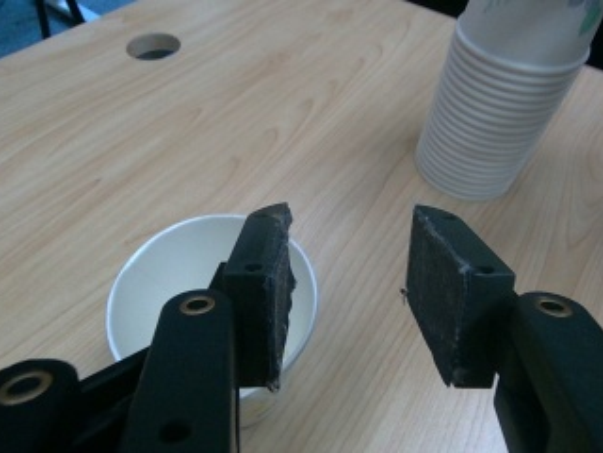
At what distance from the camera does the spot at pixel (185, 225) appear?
Approximately 15.7 cm.
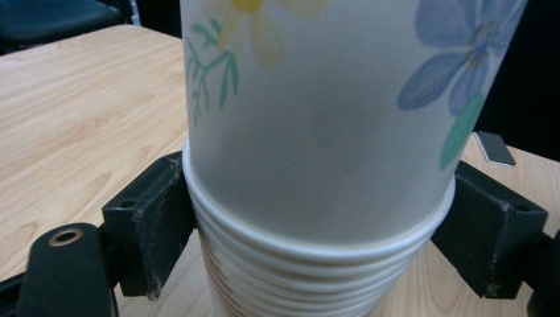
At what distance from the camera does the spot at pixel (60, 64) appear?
Approximately 31.7 cm.
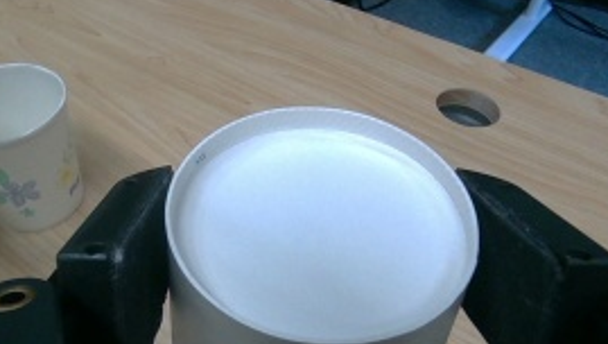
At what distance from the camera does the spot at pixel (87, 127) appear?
Approximately 35.7 cm.
